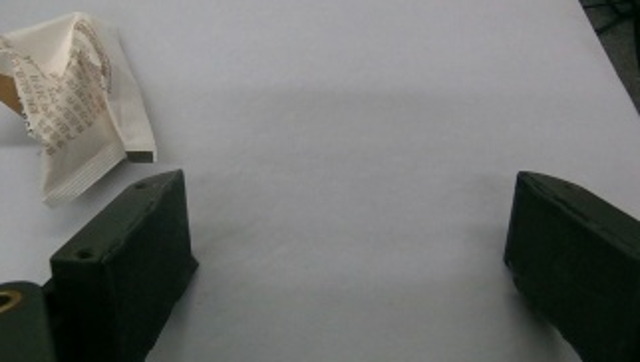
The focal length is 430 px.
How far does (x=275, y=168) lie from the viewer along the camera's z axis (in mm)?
116

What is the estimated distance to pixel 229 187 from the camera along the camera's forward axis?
0.113m

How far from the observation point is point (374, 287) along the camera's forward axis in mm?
102

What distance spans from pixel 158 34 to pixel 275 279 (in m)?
0.091

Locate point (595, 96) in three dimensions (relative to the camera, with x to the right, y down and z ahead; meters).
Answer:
(0.084, -0.026, 0.131)

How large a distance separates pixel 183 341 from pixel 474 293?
67 mm

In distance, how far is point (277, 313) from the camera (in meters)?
0.098

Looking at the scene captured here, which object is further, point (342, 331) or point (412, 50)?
point (412, 50)

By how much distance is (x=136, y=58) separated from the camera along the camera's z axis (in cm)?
13.4

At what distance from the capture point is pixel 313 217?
0.110 meters

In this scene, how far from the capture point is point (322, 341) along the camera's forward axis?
0.315 ft

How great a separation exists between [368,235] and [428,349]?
29 millimetres

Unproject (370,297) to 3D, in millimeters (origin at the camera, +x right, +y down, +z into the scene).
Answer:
(12, 27, 101)

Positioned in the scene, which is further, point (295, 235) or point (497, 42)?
point (497, 42)

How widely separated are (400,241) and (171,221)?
0.055m

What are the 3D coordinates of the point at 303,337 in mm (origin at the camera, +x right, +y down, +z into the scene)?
(-4, 34, 96)

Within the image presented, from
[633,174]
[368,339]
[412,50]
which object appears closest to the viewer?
[368,339]

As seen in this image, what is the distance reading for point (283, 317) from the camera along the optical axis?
9.8cm

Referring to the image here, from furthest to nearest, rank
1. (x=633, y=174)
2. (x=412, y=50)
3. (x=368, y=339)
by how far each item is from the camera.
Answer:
(x=412, y=50), (x=633, y=174), (x=368, y=339)

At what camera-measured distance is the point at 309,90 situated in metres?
0.129

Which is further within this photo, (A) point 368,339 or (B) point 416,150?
(B) point 416,150

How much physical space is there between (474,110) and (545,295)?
0.064 meters

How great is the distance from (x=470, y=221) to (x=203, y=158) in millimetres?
72
